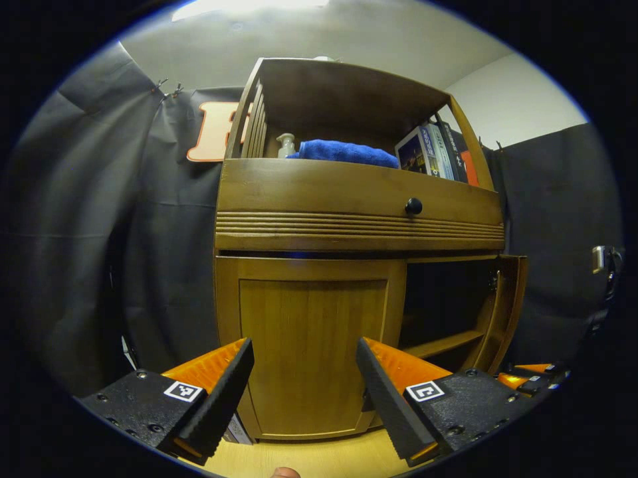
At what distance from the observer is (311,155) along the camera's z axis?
31.6 centimetres

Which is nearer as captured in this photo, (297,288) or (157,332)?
(297,288)

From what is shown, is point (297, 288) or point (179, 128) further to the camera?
point (179, 128)

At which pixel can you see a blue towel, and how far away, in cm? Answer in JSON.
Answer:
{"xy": [343, 151], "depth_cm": 32.4}

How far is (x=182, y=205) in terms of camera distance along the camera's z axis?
23.56 inches

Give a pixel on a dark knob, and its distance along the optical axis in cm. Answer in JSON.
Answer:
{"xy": [413, 206], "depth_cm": 28.2}

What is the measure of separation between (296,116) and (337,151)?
47.9 cm

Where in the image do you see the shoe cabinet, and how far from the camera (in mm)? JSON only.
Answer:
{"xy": [360, 206], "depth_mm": 286}

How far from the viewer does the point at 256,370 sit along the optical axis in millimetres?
246

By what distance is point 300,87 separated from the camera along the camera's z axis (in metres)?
0.491

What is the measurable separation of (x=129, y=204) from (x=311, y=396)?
2.279 ft

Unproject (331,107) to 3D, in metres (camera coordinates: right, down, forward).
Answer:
(0.050, -0.509, 0.593)

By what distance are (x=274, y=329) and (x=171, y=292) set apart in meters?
0.524

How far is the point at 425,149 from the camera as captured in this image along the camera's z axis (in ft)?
1.609

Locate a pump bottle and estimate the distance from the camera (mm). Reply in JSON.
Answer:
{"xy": [284, 146], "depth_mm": 522}

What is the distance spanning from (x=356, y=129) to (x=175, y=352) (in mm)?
1146

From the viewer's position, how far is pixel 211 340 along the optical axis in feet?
2.031

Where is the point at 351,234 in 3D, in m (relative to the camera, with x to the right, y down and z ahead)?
(0.043, -0.008, 0.278)

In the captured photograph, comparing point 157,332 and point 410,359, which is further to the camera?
point 157,332

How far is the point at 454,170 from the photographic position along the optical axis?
0.456m

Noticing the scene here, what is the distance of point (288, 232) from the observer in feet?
0.864
